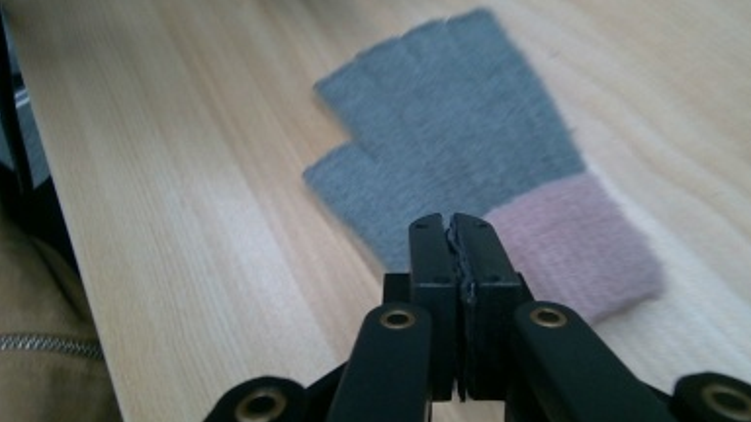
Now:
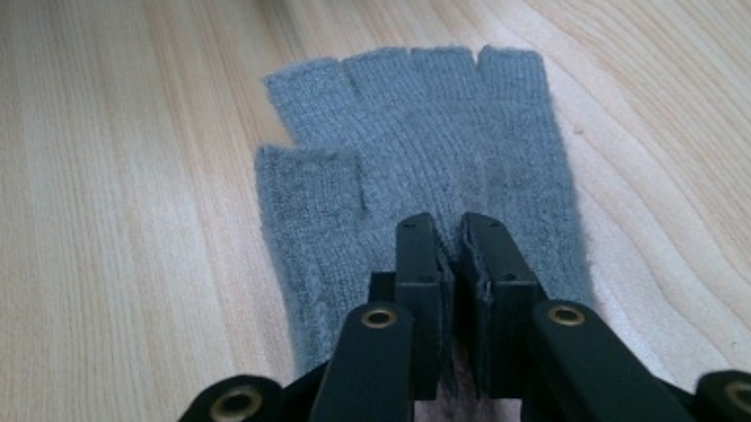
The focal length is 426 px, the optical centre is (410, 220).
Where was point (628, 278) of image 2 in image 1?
[618, 161]
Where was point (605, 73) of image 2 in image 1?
[567, 4]
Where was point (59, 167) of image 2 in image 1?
[131, 170]
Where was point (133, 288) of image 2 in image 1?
[209, 249]
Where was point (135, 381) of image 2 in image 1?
[226, 319]
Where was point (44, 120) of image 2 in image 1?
[111, 138]
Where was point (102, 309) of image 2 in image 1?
[188, 271]
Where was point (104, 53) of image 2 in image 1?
[148, 77]
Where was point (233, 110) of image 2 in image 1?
[262, 98]
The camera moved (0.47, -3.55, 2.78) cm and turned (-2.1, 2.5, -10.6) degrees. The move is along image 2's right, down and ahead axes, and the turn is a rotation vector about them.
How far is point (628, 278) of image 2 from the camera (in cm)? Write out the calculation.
Same point in image 1: (618, 161)
Lens distortion: small
Corrected for the turn = (618, 161) rotated by (2.1, -2.5, 10.6) degrees = (605, 184)
Disparity in y = 184 - 278 = -94 px
Pixels from centre = 184 - 220 = -36 px
Depth = (focal length × move down - pixels from centre × move ahead) / disparity = (426 × (-3.55) - (-36) × 2.78) / (-94) = (-1512.3 - (-100.08)) / (-94) = -1412.22 / (-94) = 15.0 cm
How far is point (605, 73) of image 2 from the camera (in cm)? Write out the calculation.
Same point in image 1: (567, 4)
Lens distortion: small
Corrected for the turn = (567, 4) rotated by (2.1, -2.5, 10.6) degrees = (587, 19)
Disparity in y = 19 - 73 = -54 px
Pixels from centre = 19 - 220 = -201 px
Depth = (focal length × move down - pixels from centre × move ahead) / disparity = (426 × (-3.55) - (-201) × 2.78) / (-54) = (-1512.3 - (-558.78)) / (-54) = -953.52 / (-54) = 17.7 cm
